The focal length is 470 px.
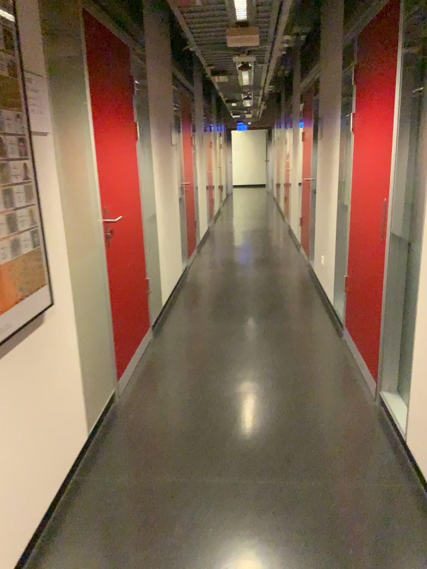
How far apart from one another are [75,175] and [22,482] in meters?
1.34

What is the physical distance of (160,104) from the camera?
4.13 meters

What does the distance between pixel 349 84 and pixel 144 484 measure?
3.00 metres

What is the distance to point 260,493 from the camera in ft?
6.57

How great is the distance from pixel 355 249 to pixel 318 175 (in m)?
1.78

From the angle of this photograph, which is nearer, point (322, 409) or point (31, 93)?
point (31, 93)

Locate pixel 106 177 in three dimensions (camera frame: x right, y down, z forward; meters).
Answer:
(-0.60, -0.57, 2.71)

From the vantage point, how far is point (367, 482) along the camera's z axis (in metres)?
2.04

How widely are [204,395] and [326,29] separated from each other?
10.7 feet

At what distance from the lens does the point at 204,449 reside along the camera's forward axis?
2324 millimetres

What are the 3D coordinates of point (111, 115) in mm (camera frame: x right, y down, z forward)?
(-595, -956, 2785)

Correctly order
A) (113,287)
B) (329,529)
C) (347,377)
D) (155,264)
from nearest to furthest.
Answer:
(329,529)
(113,287)
(347,377)
(155,264)

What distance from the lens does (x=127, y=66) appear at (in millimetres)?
2967

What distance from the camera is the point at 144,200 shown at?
12.4ft

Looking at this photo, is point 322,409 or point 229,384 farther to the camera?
point 229,384

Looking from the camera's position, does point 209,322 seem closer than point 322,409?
No

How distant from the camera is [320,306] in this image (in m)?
4.30

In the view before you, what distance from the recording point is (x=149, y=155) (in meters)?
3.89

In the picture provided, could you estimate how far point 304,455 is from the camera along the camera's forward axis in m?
2.24

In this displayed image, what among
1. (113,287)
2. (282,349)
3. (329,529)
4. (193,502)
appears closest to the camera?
(329,529)

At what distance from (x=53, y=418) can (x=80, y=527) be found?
433mm

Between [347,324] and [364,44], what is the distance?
1.84m

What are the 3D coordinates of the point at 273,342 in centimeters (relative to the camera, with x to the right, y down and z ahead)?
(46, 48, 358)
